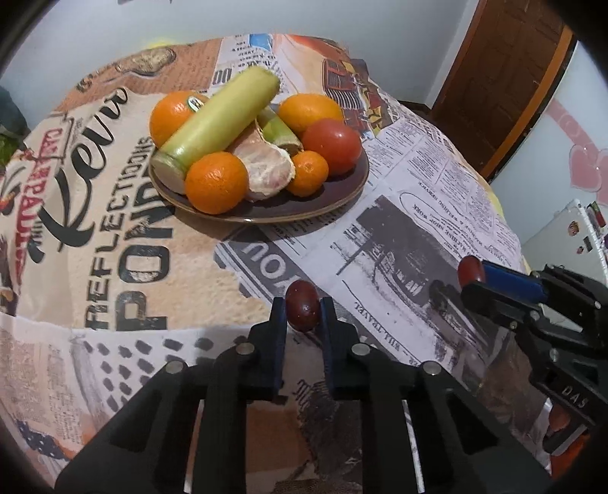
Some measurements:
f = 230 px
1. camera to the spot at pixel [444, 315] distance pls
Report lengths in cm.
About 14.9 cm.
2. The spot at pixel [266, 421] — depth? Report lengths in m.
Looks like 0.092 m.
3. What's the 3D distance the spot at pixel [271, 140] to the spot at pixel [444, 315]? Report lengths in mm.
Somewhere around 186 mm.
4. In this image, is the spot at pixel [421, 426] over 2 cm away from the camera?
Yep
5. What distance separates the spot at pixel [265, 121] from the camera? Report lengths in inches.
About 6.7 in from the camera.
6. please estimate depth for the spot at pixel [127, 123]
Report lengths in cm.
The depth is 20.3 cm.
